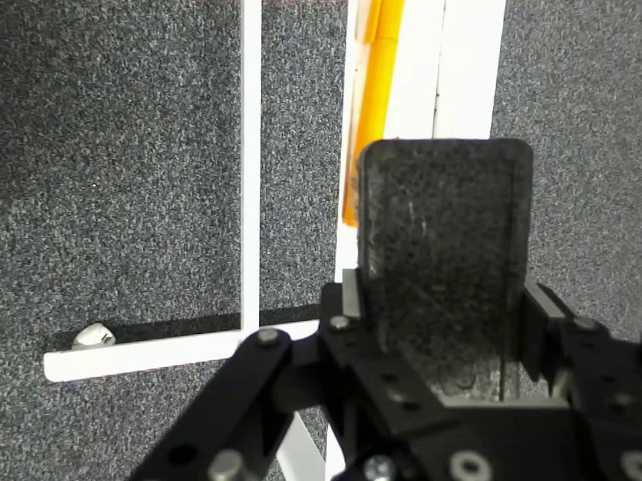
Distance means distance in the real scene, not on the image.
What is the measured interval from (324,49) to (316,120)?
0.16m

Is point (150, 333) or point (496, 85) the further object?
point (496, 85)

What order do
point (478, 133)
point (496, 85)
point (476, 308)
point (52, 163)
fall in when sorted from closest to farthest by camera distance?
point (476, 308), point (478, 133), point (52, 163), point (496, 85)

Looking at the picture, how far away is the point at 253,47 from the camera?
834 millimetres

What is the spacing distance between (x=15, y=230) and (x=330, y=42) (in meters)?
0.76

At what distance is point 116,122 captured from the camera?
924 millimetres

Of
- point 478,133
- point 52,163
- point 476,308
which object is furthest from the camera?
point 52,163

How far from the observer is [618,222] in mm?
1510

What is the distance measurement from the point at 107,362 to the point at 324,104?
71.6cm

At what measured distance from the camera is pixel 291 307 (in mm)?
1146

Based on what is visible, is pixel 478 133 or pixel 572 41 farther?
pixel 572 41

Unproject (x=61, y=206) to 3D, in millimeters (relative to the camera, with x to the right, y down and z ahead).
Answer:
(-507, -66, 923)

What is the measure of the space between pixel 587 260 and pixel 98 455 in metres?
1.52

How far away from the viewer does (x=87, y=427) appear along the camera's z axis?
103.4cm

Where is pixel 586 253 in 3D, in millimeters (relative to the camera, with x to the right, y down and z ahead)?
(885, 44, 1486)

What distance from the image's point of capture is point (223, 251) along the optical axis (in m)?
1.05

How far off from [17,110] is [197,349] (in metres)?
0.57

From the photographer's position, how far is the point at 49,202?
914mm

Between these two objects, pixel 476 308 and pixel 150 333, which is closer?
pixel 476 308

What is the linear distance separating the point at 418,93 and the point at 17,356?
1.01m

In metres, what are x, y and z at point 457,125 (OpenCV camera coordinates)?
(0.086, -0.073, 0.285)

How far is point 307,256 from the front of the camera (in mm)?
1131

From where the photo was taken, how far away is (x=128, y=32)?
898 millimetres
